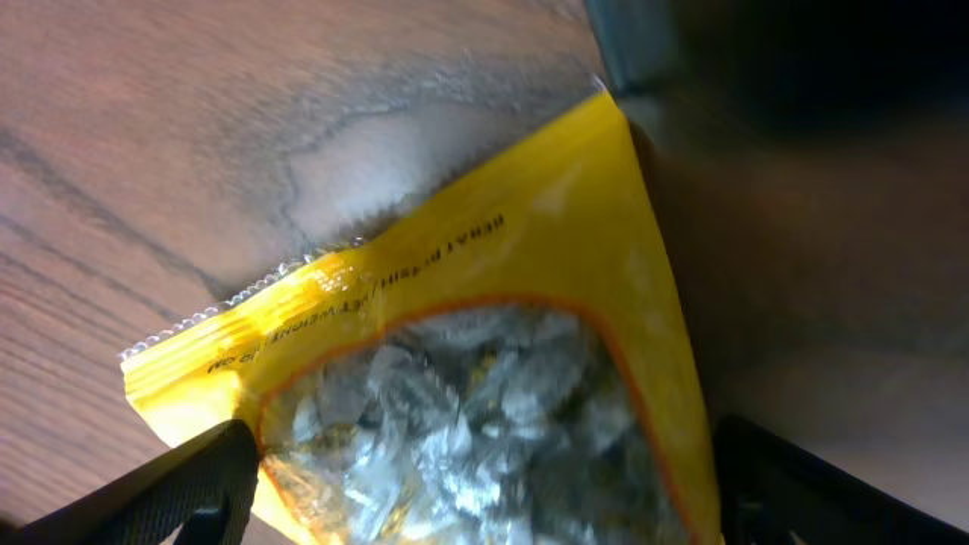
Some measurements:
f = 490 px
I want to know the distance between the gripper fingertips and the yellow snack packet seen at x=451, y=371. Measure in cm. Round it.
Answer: Around 2 cm to the yellow snack packet seen at x=451, y=371.
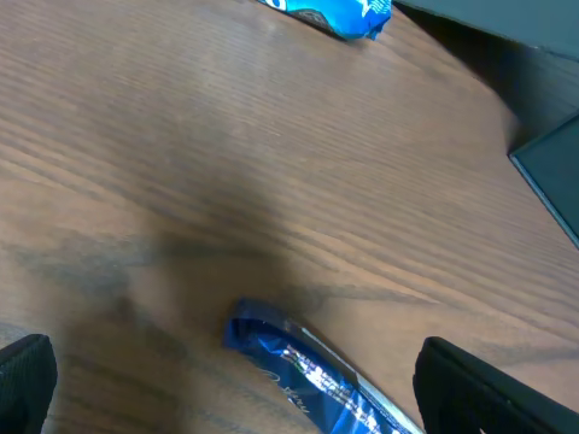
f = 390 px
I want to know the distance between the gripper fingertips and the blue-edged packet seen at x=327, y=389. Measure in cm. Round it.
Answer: Around 11 cm to the blue-edged packet seen at x=327, y=389.
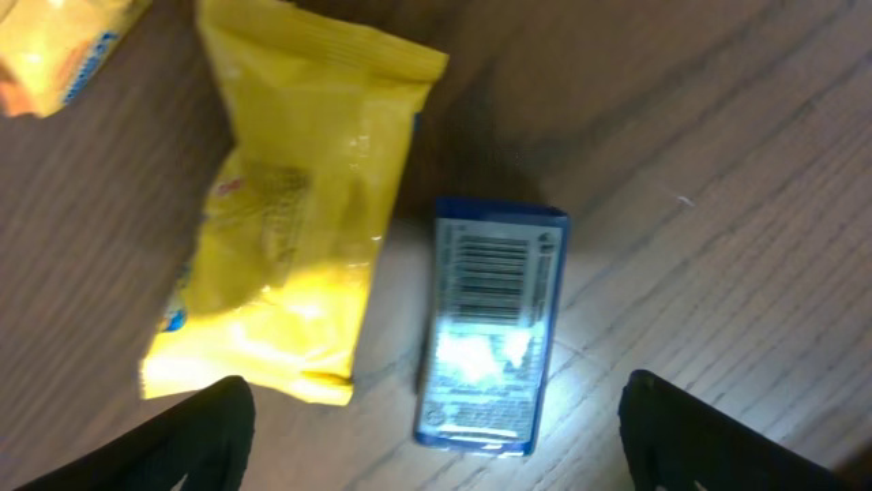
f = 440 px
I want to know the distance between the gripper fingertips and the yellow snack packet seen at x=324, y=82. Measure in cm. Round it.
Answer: Around 9 cm to the yellow snack packet seen at x=324, y=82.
